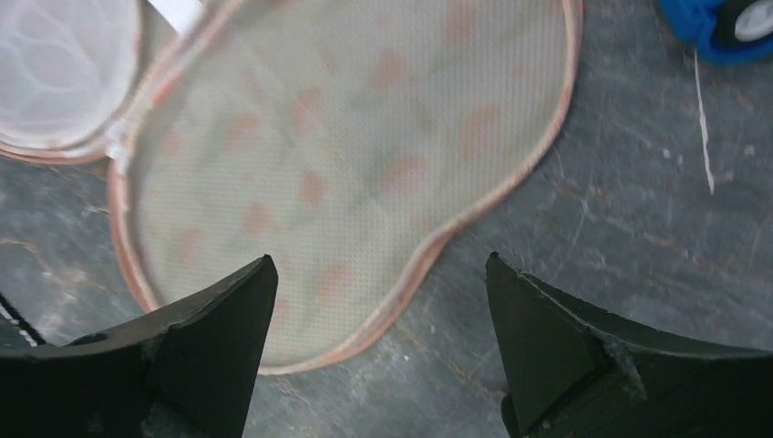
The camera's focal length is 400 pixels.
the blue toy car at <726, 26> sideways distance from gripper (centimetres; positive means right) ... 12.9
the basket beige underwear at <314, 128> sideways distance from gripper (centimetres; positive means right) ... -3.9
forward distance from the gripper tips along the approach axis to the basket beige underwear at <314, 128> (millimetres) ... 106
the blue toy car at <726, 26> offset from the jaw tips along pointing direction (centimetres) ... 6.7
